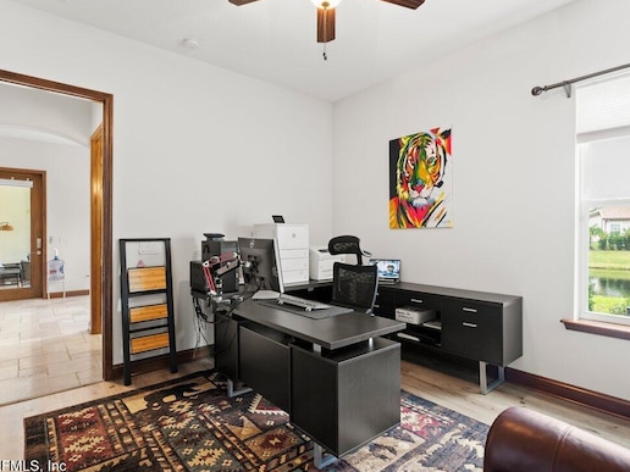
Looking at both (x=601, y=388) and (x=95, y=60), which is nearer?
(x=601, y=388)

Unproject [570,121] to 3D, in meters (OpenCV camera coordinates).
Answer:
(1.90, -0.85, 2.65)

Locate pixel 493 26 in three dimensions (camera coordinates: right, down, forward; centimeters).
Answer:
(147, -173, 294)

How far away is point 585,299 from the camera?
2705 millimetres

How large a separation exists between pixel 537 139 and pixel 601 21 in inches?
33.7

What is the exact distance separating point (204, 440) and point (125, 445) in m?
0.45

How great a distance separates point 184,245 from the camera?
357 centimetres

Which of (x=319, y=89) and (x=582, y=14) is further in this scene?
(x=319, y=89)

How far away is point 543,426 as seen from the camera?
1215mm

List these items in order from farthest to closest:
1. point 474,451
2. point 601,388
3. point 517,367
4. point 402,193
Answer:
point 402,193, point 517,367, point 601,388, point 474,451

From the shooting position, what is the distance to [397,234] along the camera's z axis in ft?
13.0

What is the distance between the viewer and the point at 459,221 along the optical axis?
337cm

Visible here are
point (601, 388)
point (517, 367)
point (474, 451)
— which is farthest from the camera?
point (517, 367)

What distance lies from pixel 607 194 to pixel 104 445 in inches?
147

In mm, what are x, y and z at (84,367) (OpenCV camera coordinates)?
(-2118, 1212, 3443)

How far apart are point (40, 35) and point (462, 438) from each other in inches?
163

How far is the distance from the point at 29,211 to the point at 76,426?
5780 mm

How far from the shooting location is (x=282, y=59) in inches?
140

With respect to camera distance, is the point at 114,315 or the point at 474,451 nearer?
the point at 474,451

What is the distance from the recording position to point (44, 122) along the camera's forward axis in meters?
4.74

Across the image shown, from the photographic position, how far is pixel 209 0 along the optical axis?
2.66 m

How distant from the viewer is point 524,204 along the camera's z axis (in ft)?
9.60

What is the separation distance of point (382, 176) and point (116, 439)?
10.8 feet
